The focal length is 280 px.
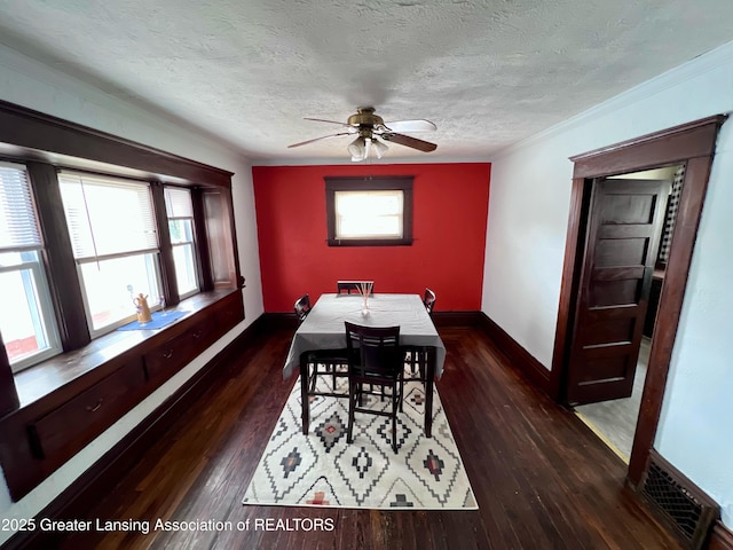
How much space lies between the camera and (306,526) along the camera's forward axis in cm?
161

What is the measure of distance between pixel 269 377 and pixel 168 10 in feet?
9.85

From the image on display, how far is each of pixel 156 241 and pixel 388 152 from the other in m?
2.84

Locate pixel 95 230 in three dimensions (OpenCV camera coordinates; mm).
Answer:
(-2079, -338, 2117)

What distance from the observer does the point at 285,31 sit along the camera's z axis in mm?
1197

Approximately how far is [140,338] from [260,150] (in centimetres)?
245

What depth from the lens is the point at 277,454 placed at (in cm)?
210

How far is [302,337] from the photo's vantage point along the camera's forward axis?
222 centimetres

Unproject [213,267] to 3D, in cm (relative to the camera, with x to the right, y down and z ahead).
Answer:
(-197, -10, 356)

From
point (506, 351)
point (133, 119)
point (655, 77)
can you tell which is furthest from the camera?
point (506, 351)

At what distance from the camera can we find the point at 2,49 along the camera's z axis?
4.26 ft

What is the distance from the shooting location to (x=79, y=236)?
1997 mm

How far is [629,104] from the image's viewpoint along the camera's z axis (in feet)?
6.11

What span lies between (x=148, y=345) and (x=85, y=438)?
0.64 m

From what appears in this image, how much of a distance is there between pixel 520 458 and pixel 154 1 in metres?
3.23

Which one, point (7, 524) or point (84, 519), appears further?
point (84, 519)

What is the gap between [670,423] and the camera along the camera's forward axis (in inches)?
63.9

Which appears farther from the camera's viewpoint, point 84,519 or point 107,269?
point 107,269

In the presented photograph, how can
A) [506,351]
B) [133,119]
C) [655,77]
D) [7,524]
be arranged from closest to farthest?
[7,524]
[655,77]
[133,119]
[506,351]

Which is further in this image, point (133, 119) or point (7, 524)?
point (133, 119)

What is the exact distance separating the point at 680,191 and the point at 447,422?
7.28 feet

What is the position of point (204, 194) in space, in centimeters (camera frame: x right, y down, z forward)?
(-197, -98, 335)

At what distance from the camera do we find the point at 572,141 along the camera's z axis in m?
2.40
